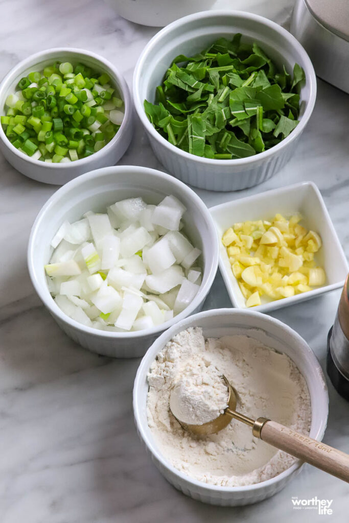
Operator: Give me a length estimate for the diced white onion cube near (165,279). In mm, please. Answer in JSON.
Robot: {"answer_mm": 21}
Operator: Planning a pinch grasp on the bowl of diced onion near (122,257): how wide is it, in mm? Answer in JSON.
Robot: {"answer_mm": 107}
Operator: How wide is the bowl of white flour near (204,397), for grasping purposes, in mm? Answer in JSON.
Robot: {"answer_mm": 102}
Operator: Can the hand, opened 73 mm, get around the white bowl rim near (162,344)? Answer in JSON.
Robot: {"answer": false}
Operator: Out of the bowl of chopped leafy greens near (224,97) and the bowl of white flour near (204,397), which is closer in? Answer in JSON.
Robot: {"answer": "bowl of white flour"}
Operator: Looking at the picture, what's the actual width of the white ceramic ramekin near (271,340), in mm? Answer in JSON.
Robot: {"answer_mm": 101}
